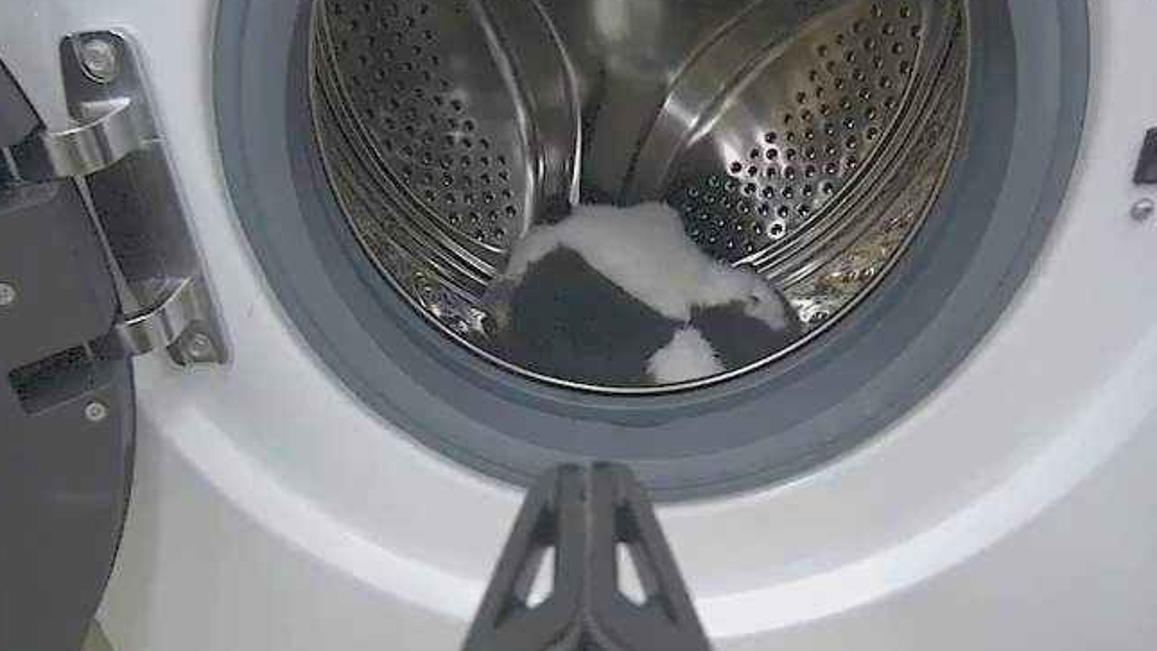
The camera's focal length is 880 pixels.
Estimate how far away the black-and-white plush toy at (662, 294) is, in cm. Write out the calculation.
Physical size ≈ 20.7 cm
Edges: (485, 300), (777, 291)
Size in pixels = √((777 − 485)² + (300 − 291)²) = 292 px
Depth = focal length × physical size ÷ size in pixels = 880 × 20.7 ÷ 292 = 62.4 cm
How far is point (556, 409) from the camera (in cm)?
48.8
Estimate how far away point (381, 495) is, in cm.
45.4
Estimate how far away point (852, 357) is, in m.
0.427
